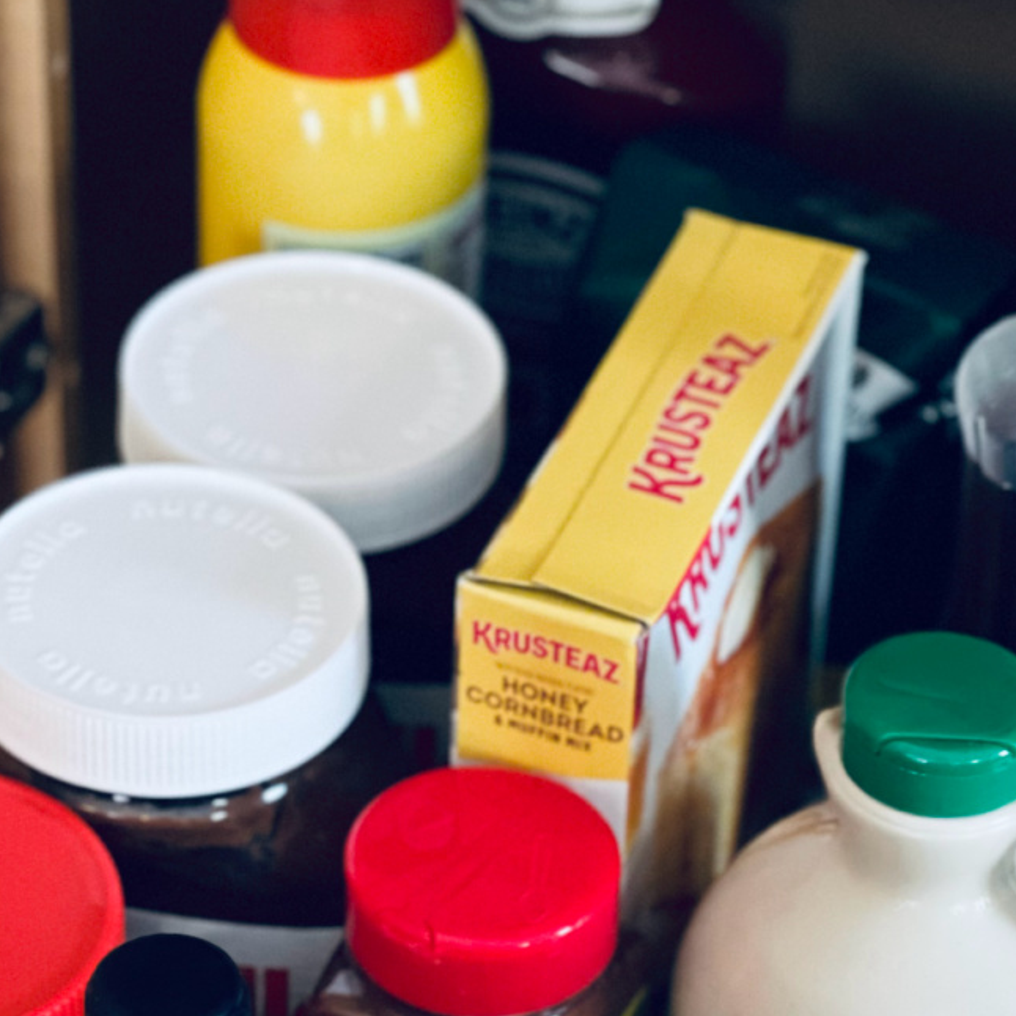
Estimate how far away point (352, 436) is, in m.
0.871
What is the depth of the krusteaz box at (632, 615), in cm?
76.8
